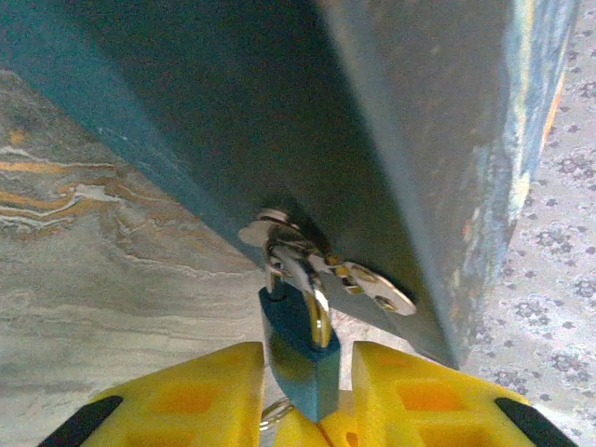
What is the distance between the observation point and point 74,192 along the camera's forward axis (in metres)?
0.08

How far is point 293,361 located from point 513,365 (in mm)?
619

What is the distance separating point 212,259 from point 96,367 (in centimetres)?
4.4

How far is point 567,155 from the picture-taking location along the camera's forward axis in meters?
0.55

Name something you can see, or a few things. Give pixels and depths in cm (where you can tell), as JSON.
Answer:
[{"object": "key ring", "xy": [272, 410]}, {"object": "metal hasp", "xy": [372, 291]}, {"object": "small teal-blue padlock", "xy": [296, 349], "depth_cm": 8.7}]

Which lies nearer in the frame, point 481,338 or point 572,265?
point 572,265

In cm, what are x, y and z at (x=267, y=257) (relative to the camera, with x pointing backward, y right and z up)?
(-8.2, -0.8, -0.7)

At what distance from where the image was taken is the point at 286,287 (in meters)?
0.10

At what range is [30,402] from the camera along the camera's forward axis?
85 millimetres

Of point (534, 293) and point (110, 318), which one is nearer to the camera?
point (110, 318)

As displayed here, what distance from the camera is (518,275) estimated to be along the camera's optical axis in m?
0.58

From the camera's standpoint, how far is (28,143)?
0.07 meters

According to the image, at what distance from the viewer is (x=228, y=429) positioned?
5.7 cm

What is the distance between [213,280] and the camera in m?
0.12

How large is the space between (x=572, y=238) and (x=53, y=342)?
65.4 cm

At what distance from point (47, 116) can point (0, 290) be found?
3.7 cm

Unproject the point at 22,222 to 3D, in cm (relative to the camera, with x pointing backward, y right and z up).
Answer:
(-7.4, -5.8, 0.0)

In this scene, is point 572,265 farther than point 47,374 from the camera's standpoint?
Yes
